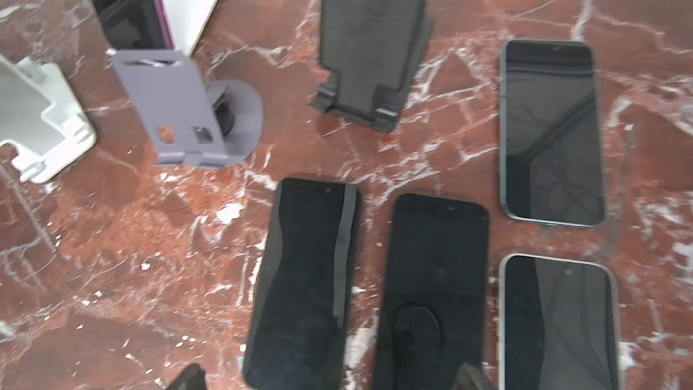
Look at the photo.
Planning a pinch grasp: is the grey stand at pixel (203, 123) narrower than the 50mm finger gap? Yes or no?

no

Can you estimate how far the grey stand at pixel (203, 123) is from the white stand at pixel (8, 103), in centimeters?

16.3cm

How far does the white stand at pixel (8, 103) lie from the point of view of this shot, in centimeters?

25.8cm

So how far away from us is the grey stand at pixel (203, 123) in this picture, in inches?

9.4in

